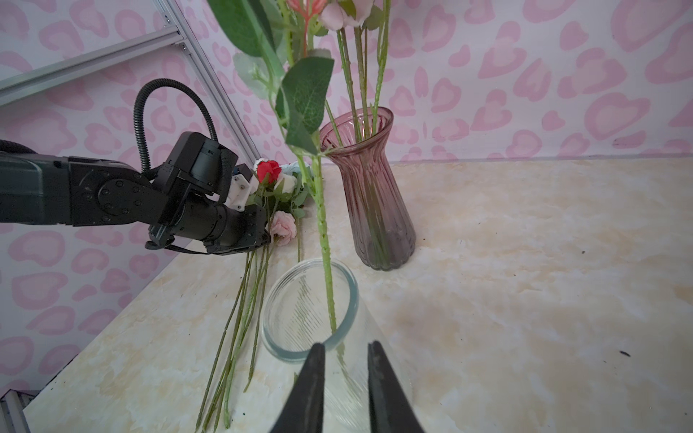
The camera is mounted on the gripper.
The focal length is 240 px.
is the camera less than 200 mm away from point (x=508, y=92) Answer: no
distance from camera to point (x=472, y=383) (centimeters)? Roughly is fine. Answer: 26 cm.
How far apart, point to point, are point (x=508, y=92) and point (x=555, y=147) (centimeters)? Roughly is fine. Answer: Roughly 14 cm in a straight line.
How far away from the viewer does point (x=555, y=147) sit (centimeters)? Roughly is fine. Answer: Somewhere near 46 cm.
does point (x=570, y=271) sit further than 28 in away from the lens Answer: no
